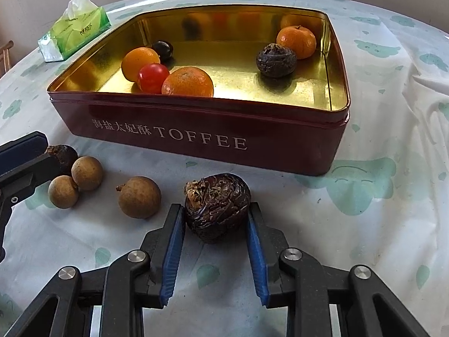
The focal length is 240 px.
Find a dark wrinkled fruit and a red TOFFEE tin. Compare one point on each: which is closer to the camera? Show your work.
Dark wrinkled fruit: at (217, 207), depth ≈ 10.7 cm
Red TOFFEE tin: at (293, 155), depth ≈ 12.9 cm
Comparison: 10.7 < 12.9
Answer: dark wrinkled fruit
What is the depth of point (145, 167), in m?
0.16
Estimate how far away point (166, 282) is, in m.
0.07
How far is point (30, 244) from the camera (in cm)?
12.6
